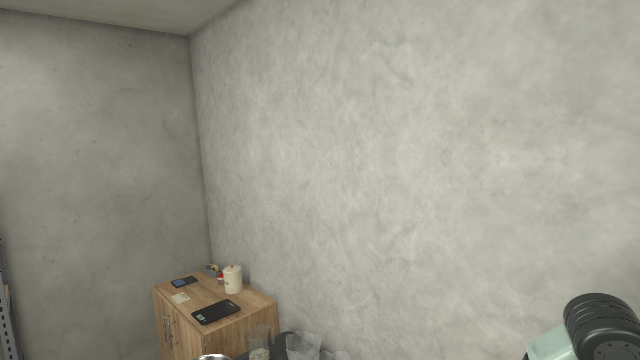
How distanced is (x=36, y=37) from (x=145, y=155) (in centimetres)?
80.5

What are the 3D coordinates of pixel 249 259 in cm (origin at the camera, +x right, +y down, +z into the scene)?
(-43.9, 49.5, 208.1)

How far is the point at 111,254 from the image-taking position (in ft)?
6.793

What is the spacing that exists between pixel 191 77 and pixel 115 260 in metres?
1.297

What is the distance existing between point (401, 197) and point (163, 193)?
1720mm

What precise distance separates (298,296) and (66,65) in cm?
180.3

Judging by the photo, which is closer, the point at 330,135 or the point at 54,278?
the point at 330,135

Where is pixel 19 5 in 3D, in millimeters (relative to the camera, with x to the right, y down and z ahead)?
(-1488, -864, 1654)

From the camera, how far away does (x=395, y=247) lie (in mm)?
1226

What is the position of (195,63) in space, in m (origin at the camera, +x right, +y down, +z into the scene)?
(-0.847, -0.793, 2.272)

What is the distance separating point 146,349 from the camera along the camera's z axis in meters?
2.248

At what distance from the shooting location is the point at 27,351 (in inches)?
72.13

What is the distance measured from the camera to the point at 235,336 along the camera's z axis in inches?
68.07

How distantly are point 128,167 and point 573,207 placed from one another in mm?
2235

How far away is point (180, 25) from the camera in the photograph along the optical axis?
207.4cm

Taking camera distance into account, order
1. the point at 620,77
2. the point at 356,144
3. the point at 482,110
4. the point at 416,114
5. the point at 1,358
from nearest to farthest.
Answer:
the point at 620,77 → the point at 482,110 → the point at 416,114 → the point at 356,144 → the point at 1,358

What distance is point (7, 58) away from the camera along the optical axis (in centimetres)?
169.9

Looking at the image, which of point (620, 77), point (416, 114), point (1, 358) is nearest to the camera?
point (620, 77)

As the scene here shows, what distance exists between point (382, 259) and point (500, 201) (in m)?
0.501

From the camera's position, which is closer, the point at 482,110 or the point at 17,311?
the point at 482,110

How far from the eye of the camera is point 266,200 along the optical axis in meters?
1.840

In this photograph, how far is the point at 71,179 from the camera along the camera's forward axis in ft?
6.267
